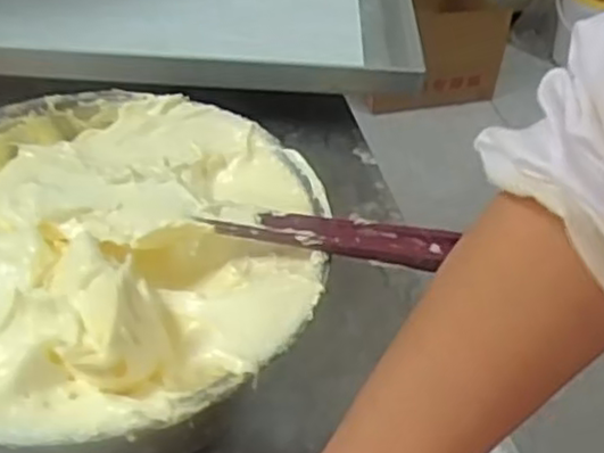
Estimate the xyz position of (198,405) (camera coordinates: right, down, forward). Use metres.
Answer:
(-0.047, 0.081, 0.362)

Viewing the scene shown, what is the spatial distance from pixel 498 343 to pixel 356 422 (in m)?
0.069

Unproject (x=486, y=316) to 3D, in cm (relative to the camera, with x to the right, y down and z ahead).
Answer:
(7.5, 3.7, 32.5)

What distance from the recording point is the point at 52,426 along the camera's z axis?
0.347 metres

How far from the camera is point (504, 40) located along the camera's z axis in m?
1.955

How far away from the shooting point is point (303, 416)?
0.490 m

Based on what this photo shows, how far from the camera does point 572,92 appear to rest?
320 mm

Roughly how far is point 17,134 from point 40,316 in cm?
17.7

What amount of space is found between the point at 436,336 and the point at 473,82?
1.677 metres

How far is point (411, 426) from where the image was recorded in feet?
1.069

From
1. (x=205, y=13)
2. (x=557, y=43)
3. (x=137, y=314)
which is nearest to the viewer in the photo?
(x=137, y=314)

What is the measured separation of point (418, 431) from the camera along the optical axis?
1.069 ft

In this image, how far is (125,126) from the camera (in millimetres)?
515

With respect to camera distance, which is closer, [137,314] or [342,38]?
[137,314]

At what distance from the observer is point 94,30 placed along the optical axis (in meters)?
0.733

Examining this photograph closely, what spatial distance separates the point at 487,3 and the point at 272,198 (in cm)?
177.3

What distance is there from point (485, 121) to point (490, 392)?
168.8cm

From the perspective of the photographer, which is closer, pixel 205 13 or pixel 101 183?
pixel 101 183

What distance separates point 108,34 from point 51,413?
0.465 meters

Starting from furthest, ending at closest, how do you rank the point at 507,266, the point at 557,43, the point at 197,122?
the point at 557,43 → the point at 197,122 → the point at 507,266

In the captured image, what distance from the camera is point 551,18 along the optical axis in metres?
1.979

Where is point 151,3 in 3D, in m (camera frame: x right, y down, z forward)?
(-0.146, -0.216, 0.773)

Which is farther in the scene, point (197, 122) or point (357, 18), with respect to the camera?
point (357, 18)
